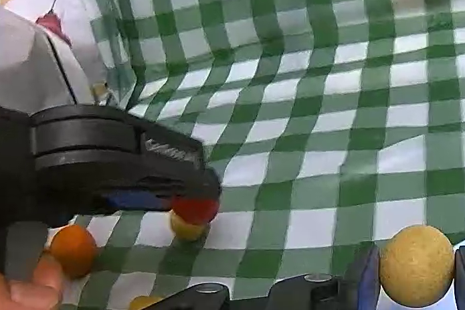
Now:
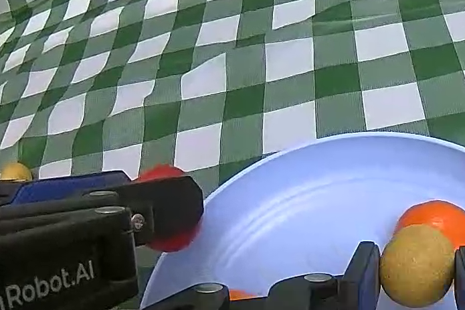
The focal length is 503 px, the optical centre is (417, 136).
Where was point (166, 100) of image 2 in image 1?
[359, 171]
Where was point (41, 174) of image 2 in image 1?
[215, 221]
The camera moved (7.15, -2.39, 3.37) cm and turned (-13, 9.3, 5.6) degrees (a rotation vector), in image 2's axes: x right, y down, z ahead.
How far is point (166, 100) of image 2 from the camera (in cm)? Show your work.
Same point in image 1: (359, 171)
Lens distortion: too large to triangulate
Depth by eye ≈ 30.8 cm
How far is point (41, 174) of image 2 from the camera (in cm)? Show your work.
Same point in image 1: (215, 221)
Lens distortion: too large to triangulate
Depth by eye ≈ 28.1 cm
